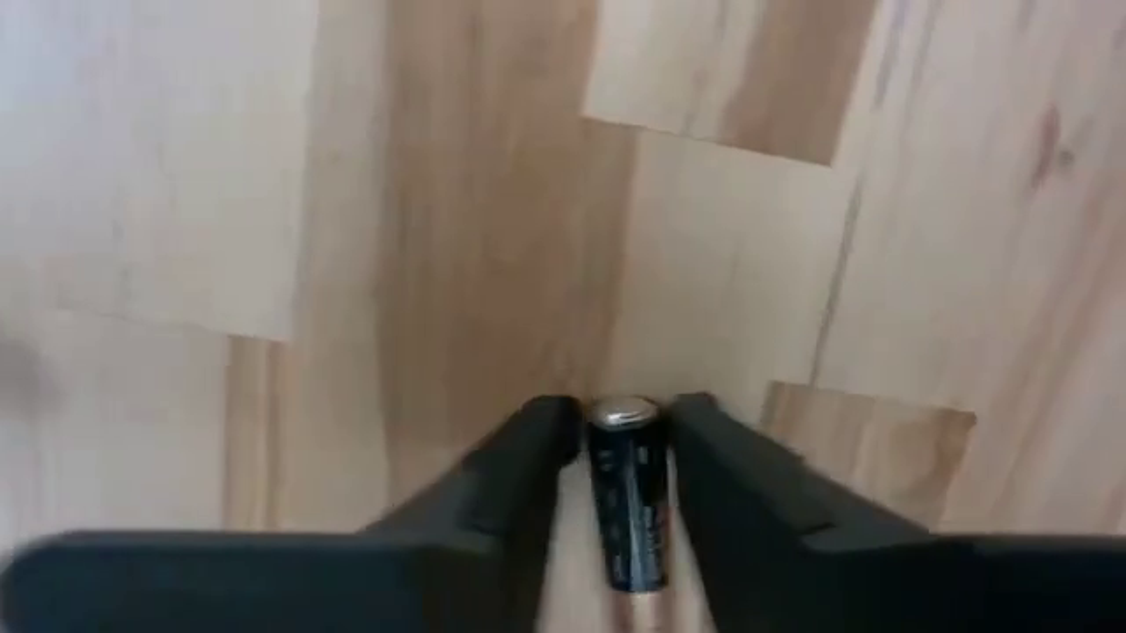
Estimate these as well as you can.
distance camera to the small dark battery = 95 mm
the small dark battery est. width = 13 mm
